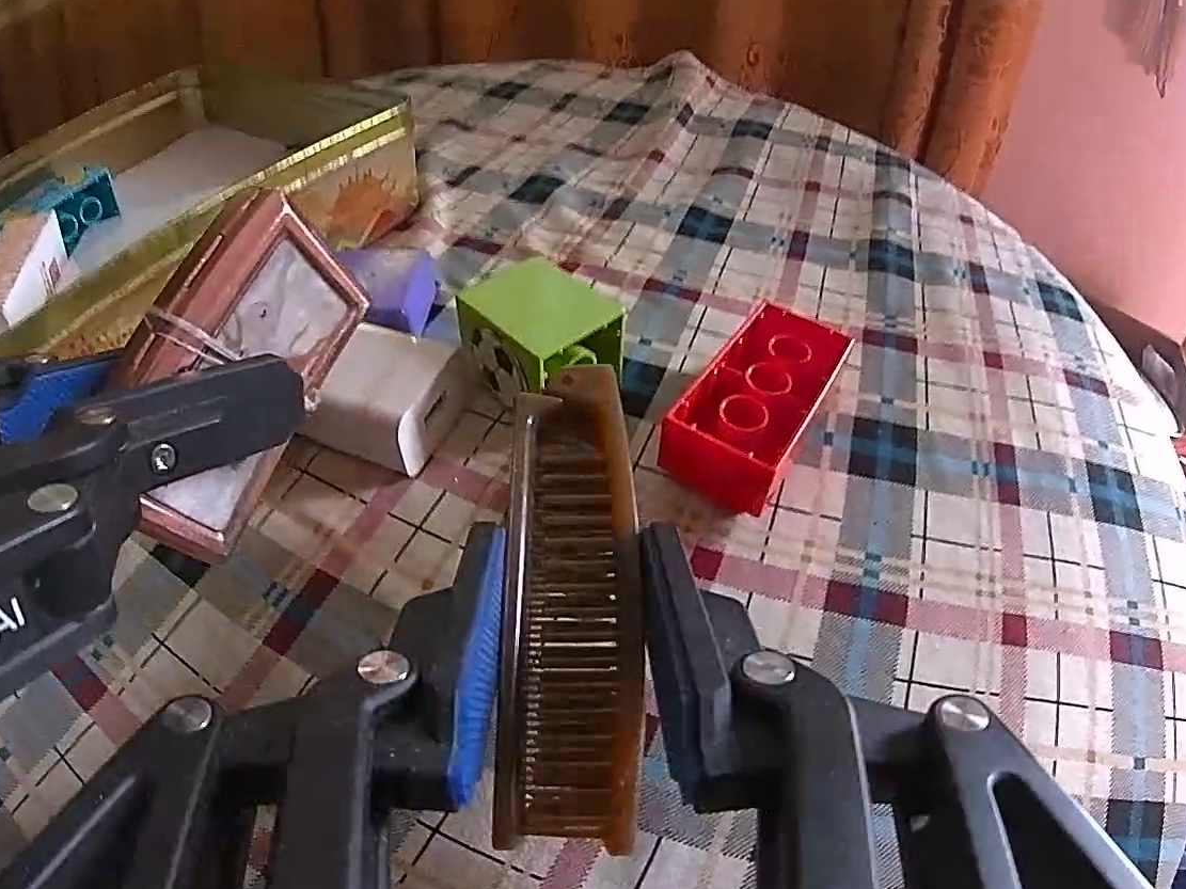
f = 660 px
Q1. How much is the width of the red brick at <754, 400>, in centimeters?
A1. Close to 3.2 centimeters.

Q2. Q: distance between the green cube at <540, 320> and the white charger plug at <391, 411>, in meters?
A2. Just about 0.046 meters.

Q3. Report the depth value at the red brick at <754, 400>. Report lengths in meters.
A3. About 0.165 meters.

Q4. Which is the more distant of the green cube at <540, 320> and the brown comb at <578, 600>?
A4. The farther one is the green cube.

